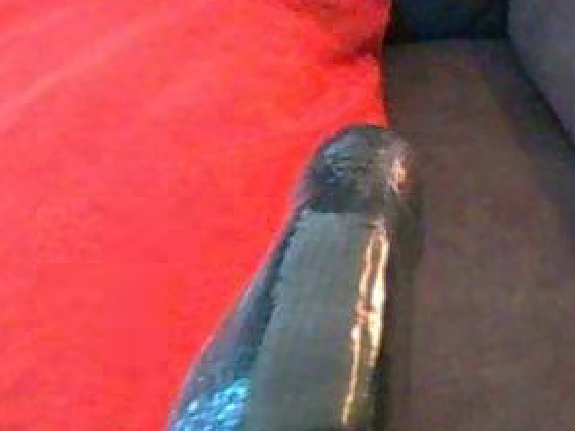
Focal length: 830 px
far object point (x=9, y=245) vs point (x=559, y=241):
point (x=559, y=241)
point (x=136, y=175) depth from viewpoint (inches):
11
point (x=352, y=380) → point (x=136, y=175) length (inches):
9
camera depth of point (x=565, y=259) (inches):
12
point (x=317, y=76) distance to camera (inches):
14
